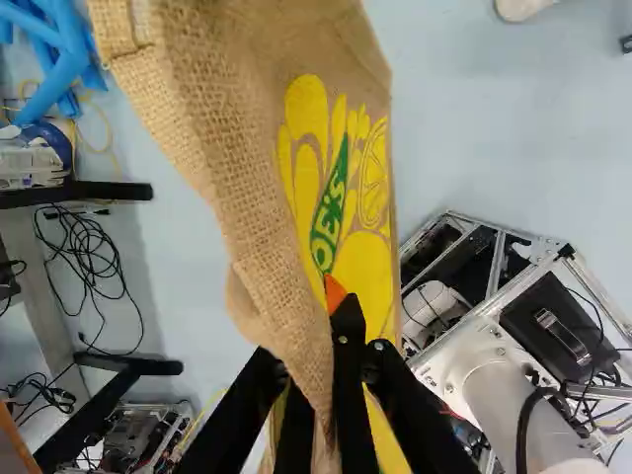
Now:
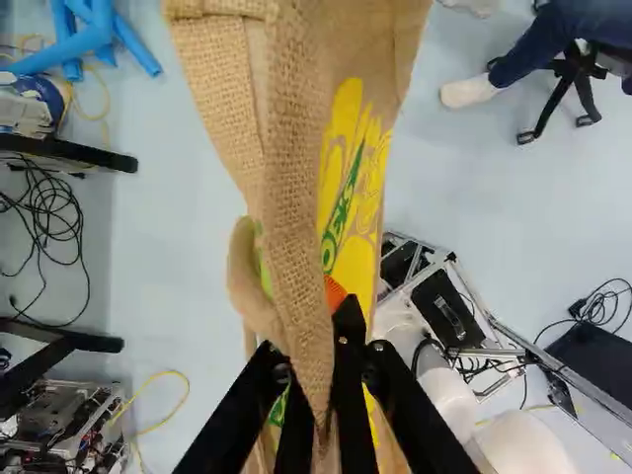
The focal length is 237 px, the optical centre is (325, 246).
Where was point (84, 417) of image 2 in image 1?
[157, 440]
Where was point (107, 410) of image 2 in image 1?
[177, 430]
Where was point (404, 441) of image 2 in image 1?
on the gripper
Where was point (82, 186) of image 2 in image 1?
[109, 222]
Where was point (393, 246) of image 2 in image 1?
[459, 234]
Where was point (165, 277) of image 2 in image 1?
[204, 300]
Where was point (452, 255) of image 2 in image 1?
[567, 249]
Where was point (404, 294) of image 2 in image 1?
[490, 318]
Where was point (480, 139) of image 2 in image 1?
[566, 57]
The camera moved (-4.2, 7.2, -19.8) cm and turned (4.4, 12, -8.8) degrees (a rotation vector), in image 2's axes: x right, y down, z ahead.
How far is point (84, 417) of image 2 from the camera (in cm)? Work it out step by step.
Same point in image 1: (157, 440)
Lens distortion: too large to triangulate
Estimated depth ≈ 100.3 cm
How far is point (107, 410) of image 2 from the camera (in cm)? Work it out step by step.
Same point in image 1: (177, 430)
Lens distortion: too large to triangulate
Estimated depth ≈ 107.3 cm
